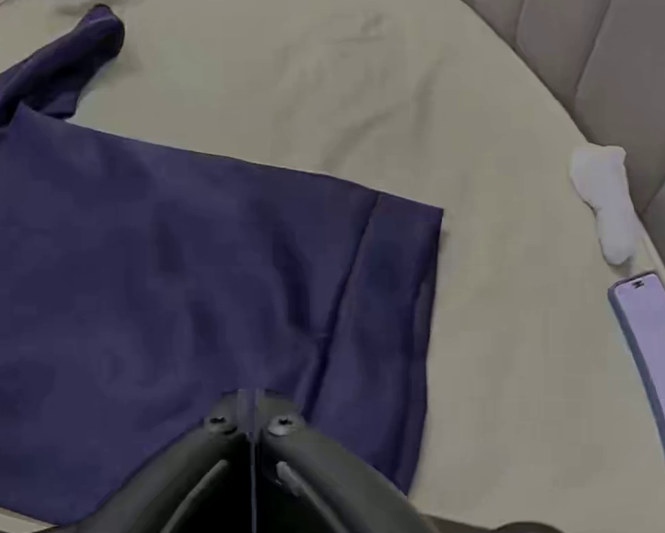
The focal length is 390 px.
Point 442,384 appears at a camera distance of 212 mm.
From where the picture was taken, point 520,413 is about 206 mm away.
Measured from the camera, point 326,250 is 244 mm away.
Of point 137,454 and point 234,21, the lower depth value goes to point 137,454.
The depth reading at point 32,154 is 254 mm.
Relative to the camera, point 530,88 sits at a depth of 380 mm.
